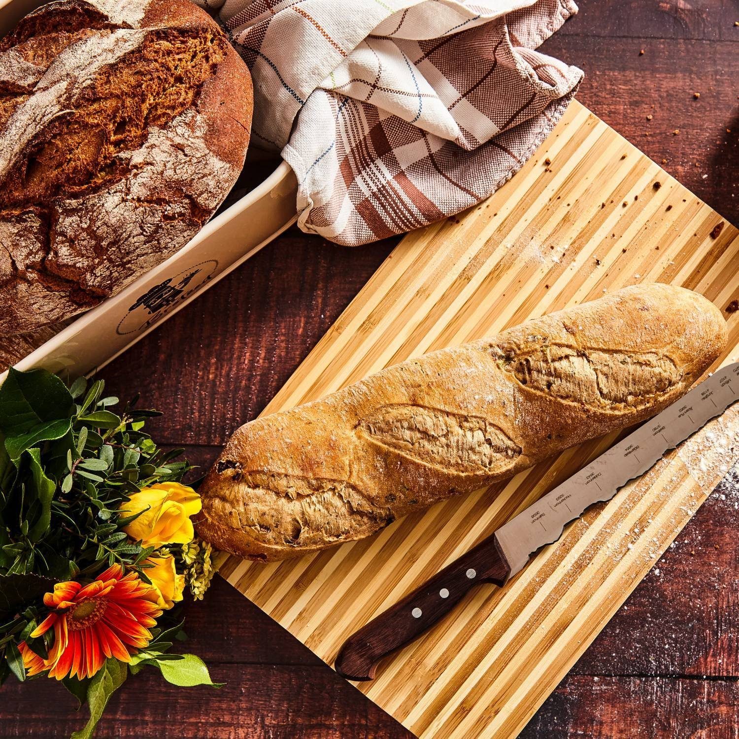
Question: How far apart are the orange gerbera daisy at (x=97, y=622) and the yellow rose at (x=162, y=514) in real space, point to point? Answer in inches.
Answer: 2.6 inches

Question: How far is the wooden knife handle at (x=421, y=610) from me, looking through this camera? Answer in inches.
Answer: 23.9 inches

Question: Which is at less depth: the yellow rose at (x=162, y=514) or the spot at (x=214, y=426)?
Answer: The yellow rose at (x=162, y=514)

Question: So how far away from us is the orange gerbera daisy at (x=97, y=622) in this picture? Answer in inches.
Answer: 19.6 inches

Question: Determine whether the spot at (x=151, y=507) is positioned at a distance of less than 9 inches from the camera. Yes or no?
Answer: No

